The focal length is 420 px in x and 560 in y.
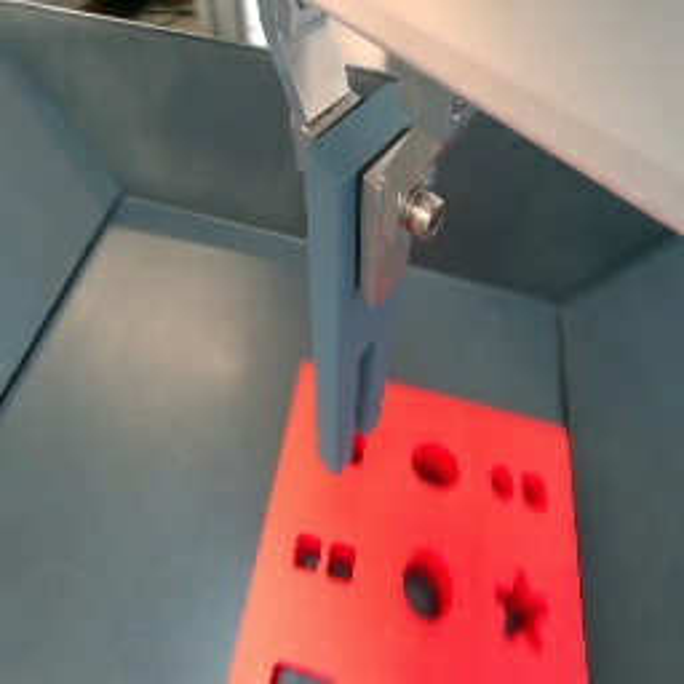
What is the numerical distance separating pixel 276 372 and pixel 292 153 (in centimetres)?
17.5

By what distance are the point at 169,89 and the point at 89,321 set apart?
0.20 metres

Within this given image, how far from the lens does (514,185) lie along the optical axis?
408 mm

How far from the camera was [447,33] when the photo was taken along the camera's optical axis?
74mm

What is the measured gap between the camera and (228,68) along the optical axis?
0.40 meters

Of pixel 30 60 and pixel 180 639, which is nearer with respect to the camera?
pixel 180 639

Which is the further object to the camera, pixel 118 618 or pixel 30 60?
pixel 30 60

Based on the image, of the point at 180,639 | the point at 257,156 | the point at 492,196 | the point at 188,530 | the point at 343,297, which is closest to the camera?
the point at 343,297

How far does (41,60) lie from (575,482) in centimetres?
61.7

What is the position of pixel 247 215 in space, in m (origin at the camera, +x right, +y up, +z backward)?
(-0.104, 0.113, -0.495)

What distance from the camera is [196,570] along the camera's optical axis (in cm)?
33.7

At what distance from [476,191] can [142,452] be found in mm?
373

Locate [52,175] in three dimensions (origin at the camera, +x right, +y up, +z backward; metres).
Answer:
(-0.307, 0.136, -0.450)

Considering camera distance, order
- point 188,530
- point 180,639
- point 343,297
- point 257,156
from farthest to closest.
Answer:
point 257,156 → point 188,530 → point 180,639 → point 343,297

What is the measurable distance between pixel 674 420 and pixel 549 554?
0.444 ft

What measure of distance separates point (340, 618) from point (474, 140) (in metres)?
0.33

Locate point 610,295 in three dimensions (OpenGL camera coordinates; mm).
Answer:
(278, 35, -416)

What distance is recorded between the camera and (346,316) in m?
0.15

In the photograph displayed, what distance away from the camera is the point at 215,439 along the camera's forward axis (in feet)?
1.26

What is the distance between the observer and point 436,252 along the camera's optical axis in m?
0.47

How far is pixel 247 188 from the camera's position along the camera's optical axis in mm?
475

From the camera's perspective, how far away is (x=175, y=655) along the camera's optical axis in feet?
1.02

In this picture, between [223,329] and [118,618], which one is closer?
[118,618]
